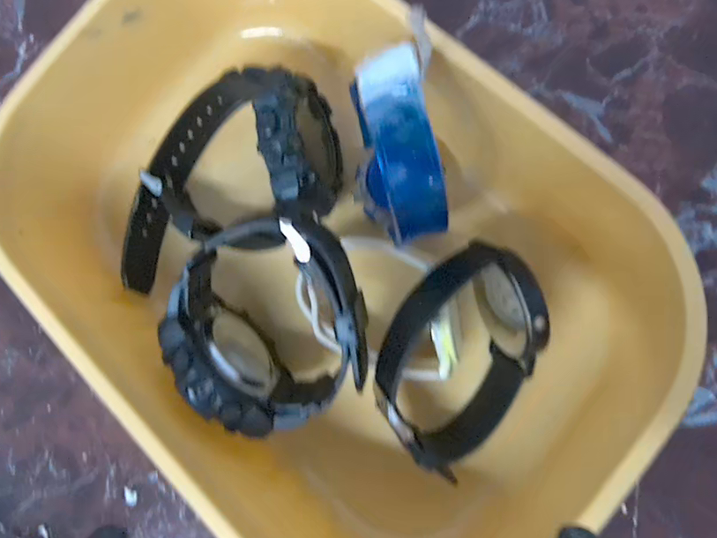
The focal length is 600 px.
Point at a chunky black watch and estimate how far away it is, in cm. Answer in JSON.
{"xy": [511, 295], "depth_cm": 21.8}
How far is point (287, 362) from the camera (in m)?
0.255
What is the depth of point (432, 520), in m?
0.232
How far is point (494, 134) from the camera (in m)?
0.225
